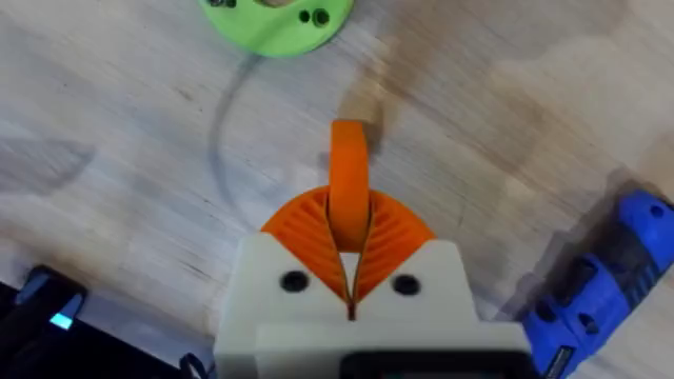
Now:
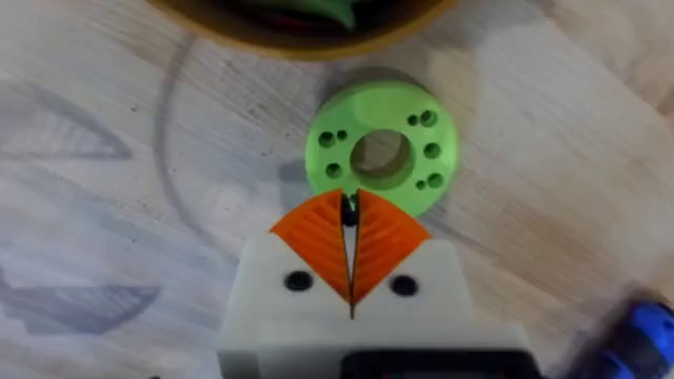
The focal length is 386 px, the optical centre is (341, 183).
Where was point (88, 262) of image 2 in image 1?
[25, 110]
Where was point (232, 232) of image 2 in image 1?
[160, 80]
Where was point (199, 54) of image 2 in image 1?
out of view
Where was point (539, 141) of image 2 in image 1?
out of view
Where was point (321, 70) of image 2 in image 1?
out of view
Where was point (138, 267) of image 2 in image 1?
[72, 119]
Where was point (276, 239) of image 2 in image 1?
moved
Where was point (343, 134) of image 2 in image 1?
out of view
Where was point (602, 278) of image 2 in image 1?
[582, 162]
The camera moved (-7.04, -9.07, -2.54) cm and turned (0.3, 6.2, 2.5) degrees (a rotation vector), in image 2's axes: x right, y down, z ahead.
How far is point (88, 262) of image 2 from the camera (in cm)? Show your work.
In image 1: (25, 110)
Lens distortion: small
With the camera's turn undone = (25, 110) rotated by (-0.3, -6.2, -2.5) degrees = (-55, 121)
Parallax in x = -55 − 88 = -143 px
Pixels from centre = -55 − 341 = -396 px
Depth = (focal length × move right − pixels from centre × move ahead) / parallax = (386 × (-7.04) − (-396) × (-2.54)) / (-143) = (-2717.44 − 1005.84) / (-143) = -3723.28 / (-143) = 26.0 cm
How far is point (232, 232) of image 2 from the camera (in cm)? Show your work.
In image 1: (160, 80)
Lens distortion: small
With the camera's turn undone = (160, 80) rotated by (-0.3, -6.2, -2.5) degrees = (102, 85)
Parallax in y = 85 − 232 = -147 px
Pixels from centre = 85 − 183 = -98 px
Depth = (focal length × move down − pixels from centre × move ahead) / parallax = (386 × (-9.07) − (-98) × (-2.54)) / (-147) = (-3501.02 − 248.92) / (-147) = -3749.94 / (-147) = 25.5 cm
